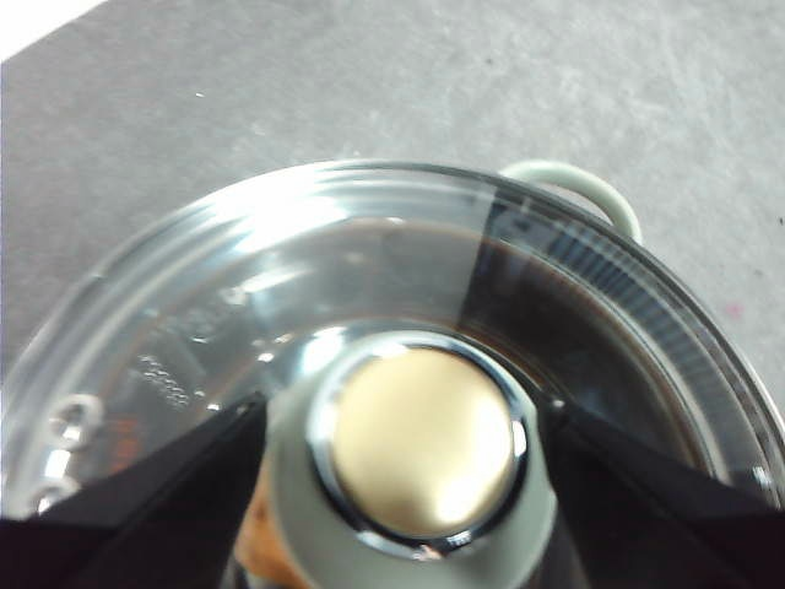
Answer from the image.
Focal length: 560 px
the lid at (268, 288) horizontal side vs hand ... left
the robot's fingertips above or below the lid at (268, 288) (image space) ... below
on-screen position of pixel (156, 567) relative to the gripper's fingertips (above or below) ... below
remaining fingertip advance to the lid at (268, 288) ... 0.089 m
